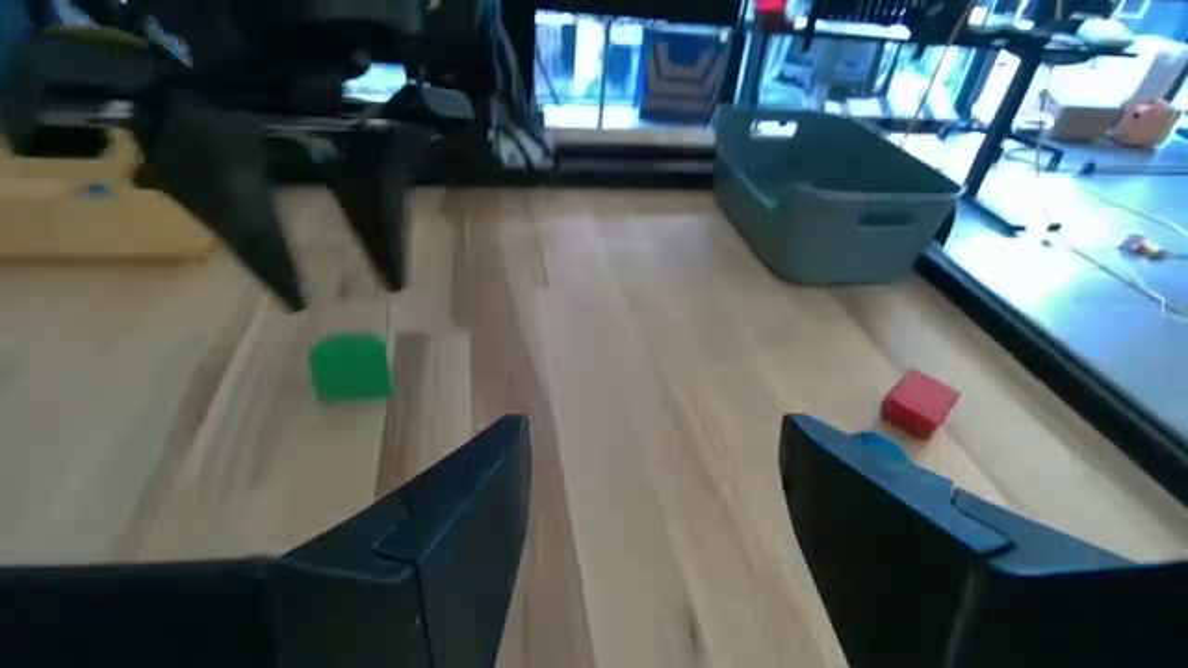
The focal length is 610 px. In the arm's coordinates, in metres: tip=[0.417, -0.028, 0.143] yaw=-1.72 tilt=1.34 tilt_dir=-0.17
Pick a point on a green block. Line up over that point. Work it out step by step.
Green block: at (349, 364)
Going straight down, the gripper lands: below the image
Gap right in the image ~ -0.130 m
Gap up in the image ~ 0.167 m
Image right, in the arm's axes = (cos(yaw), sin(yaw)) = (cos(-1.72), sin(-1.72)) = (-0.149, -0.989)
Image up, in the arm's axes = (-sin(yaw), cos(yaw)) = (0.989, -0.149)
Move = gap right * image right + gap up * image up = -0.130 * (-0.149, -0.989) + 0.167 * (0.989, -0.149) = (0.185, 0.104) m
Goal = tip + move = (0.417, -0.028) + (0.185, 0.104) = (0.602, 0.076) m
Distance to move = sqrt(0.185**2 + 0.104**2) = 0.212 m
Lined up before the move (within 0.02 m)? 0.212 >= 0.02, so no
